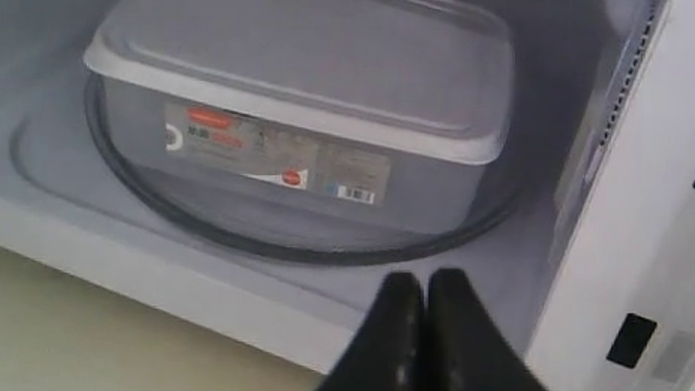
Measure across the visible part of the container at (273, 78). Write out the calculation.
True span ≈ 18.4 cm
Opposite edges: (92, 43), (508, 127)
Span in pixels = √((508 - 92)² + (127 - 43)²) = 424 px
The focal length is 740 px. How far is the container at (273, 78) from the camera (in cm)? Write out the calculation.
Depth = focal length × true span / span in pixels = 740 × 18.4 / 424 = 32.1 cm
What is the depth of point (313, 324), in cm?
31.1
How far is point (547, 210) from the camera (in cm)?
37.5
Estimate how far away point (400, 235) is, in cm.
35.6
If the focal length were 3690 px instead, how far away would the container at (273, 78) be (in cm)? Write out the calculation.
Depth = focal length × true span / span in pixels = 3690 × 18.4 / 424 = 160.1 cm
